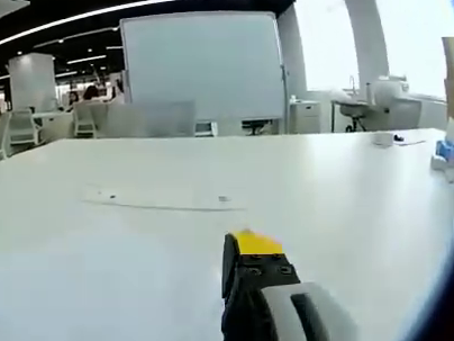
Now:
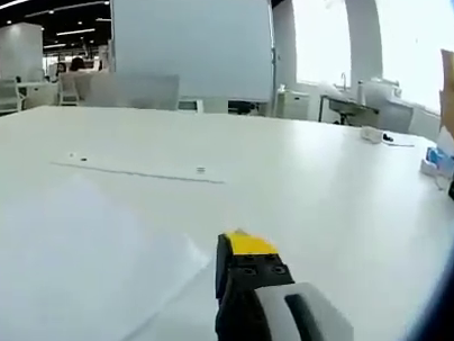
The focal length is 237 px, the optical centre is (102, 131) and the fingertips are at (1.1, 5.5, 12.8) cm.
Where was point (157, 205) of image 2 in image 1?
[183, 237]
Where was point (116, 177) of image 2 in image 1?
[140, 211]
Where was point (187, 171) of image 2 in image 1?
[209, 201]
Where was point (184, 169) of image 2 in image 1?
[206, 199]
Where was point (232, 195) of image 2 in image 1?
[252, 220]
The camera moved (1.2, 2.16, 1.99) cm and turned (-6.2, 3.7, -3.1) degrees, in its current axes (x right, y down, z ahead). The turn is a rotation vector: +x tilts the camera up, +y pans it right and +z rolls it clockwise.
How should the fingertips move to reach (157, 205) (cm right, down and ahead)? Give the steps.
In image 1: (183, 237)
Lens distortion: too large to triangulate
Estimated depth ≈ 26.8 cm
Right of the camera ≈ 6.6 cm
Down from the camera ≈ 8.8 cm
Offset = (right, down, depth) − fingertips = (6.6, 8.8, 26.8) − (1.1, 5.5, 12.8) = (5.5, 3.3, 14.0) cm
Is that point where the fingertips would close? no
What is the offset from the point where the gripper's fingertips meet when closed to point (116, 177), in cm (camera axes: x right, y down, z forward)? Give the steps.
In image 1: (140, 211)
Lens distortion: small
Without the rotation = (140, 211) rotated by (6.2, -3.7, 3.1) degrees = (120, 184)
Parallax in y = 184 − 177 = 7 px, too small to triangulate
Estimated depth ≈ 35.3 cm
Right of the camera = (x − centre x) × depth / focal length = (116 − 102) × 35.3 / 237 = 2.1 cm
Down from the camera = (y − centre y) × depth / focal length = (177 − 131) × 35.3 / 237 = 6.9 cm
Offset = (right, down, depth) − fingertips = (2.1, 6.9, 35.3) − (1.1, 5.5, 12.8) = (1.0, 1.4, 22.5) cm
Is that point where the fingertips would close? no
